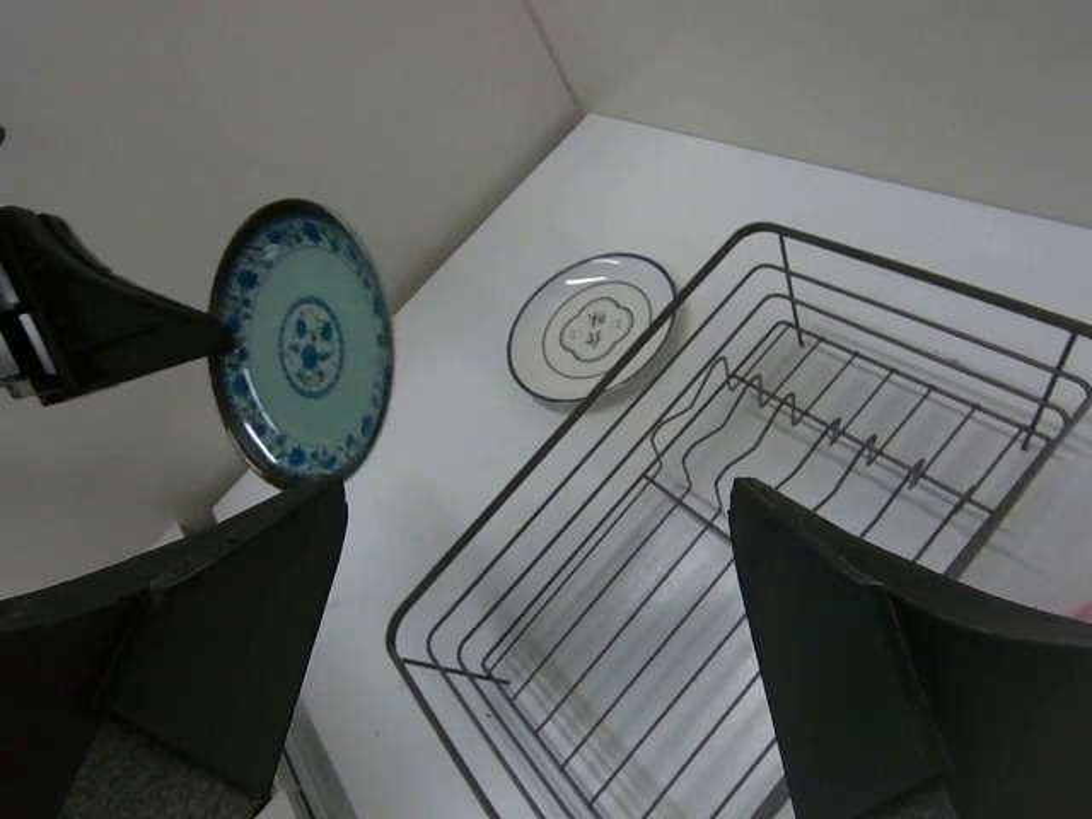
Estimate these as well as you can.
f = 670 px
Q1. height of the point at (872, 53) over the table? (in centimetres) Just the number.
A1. 12.9

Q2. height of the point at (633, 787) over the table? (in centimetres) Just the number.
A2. 0.0

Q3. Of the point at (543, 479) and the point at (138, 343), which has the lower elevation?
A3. point at (543, 479)

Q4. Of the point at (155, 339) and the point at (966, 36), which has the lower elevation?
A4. point at (966, 36)

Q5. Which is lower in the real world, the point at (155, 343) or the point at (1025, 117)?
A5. point at (1025, 117)

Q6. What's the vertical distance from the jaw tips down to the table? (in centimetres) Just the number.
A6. 35.2

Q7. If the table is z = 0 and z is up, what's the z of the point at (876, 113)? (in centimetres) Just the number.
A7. 7.4

